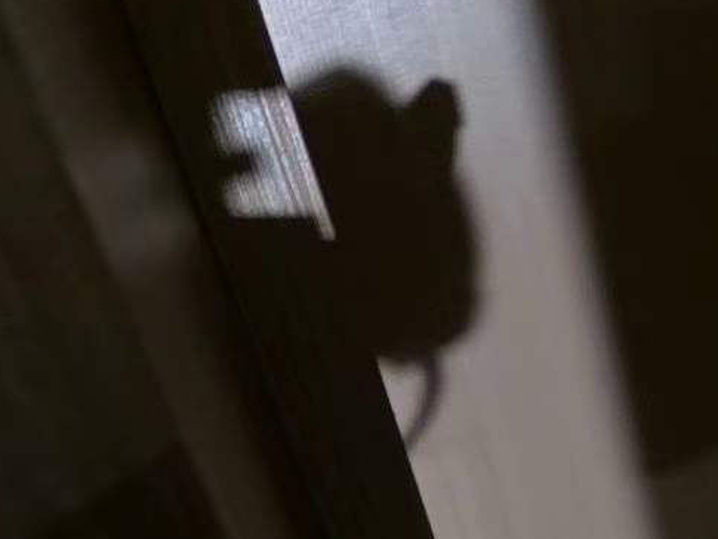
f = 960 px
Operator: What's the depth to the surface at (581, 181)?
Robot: It's about 8.4 in away.
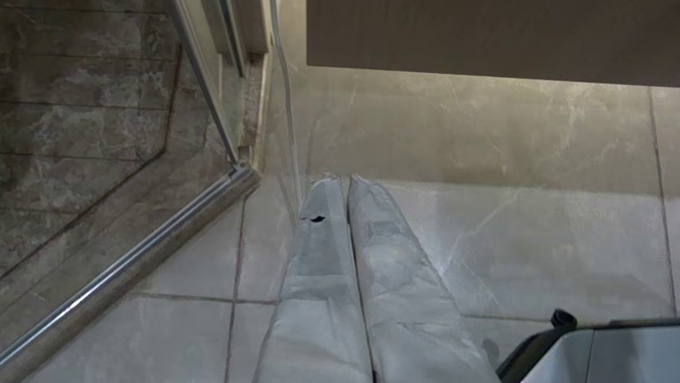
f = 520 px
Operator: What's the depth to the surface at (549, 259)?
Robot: It's about 25.2 in away.
